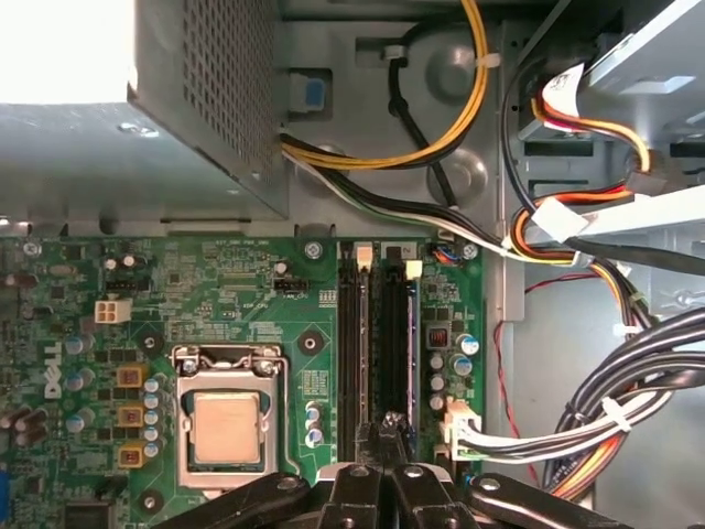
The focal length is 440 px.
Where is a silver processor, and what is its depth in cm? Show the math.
Pixel: (224, 423)
Edges: (225, 392), (225, 464)
Span in pixels = 464 − 392 = 72 px
Actual span ≈ 3.3 cm
Depth = focal length × actual span / span in pixels = 440 × 3.3 / 72 = 20.2 cm
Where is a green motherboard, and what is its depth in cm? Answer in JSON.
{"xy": [275, 365], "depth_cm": 20.0}
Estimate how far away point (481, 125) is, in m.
0.21
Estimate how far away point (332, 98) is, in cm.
21.4
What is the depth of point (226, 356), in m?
0.20
